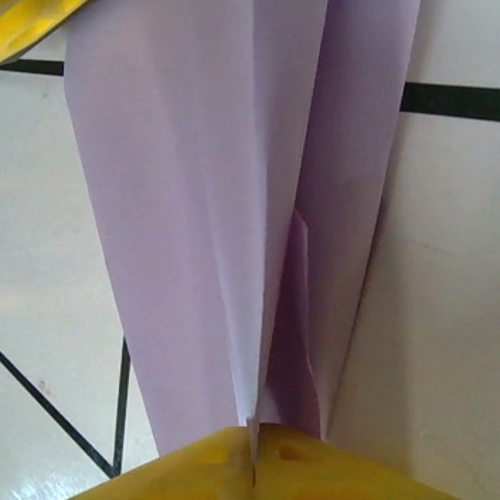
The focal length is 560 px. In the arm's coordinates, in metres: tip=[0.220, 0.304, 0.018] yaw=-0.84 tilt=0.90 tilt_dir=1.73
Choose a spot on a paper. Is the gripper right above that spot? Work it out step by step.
Paper: at (194, 82)
Spot straight below the gripper: (287, 444)
Error right in the image ≈ -0.017 m
Error up in the image ≈ 0.066 m
Image right, in the arm's axes = (cos(yaw), sin(yaw)) = (cos(-0.84), sin(-0.84)) = (0.667, -0.745)
Image up, in the arm's axes = (-sin(yaw), cos(yaw)) = (0.745, 0.667)
Move = error right · image right + error up · image up = -0.017 · (0.667, -0.745) + 0.066 · (0.745, 0.667) = (0.038, 0.057) m
New position = tip + move = (0.220, 0.304) + (0.038, 0.057) = (0.258, 0.361) m
Distance to move = √(0.038² + 0.057²) = 0.069 m
Lined up (within 0.02 m)? 0.069 ≥ 0.02, so no
